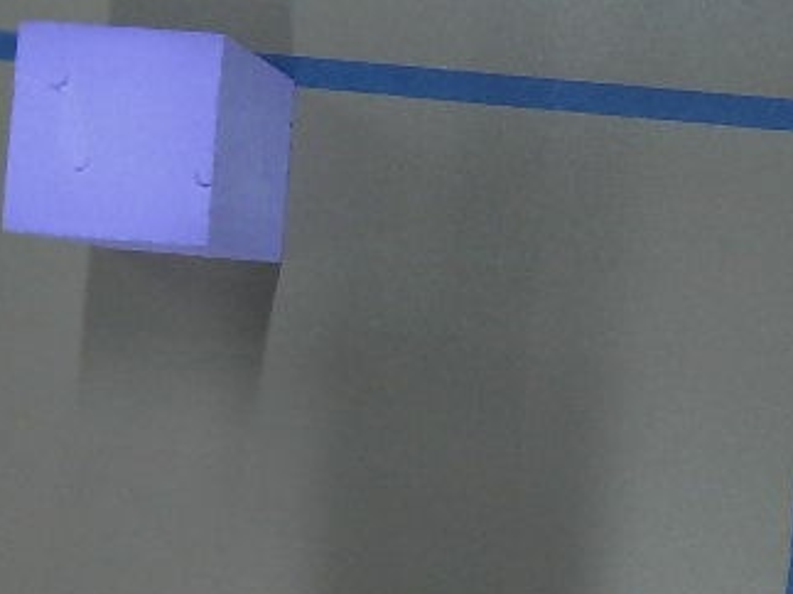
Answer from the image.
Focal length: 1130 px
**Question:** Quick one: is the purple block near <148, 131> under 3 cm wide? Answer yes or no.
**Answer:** No.

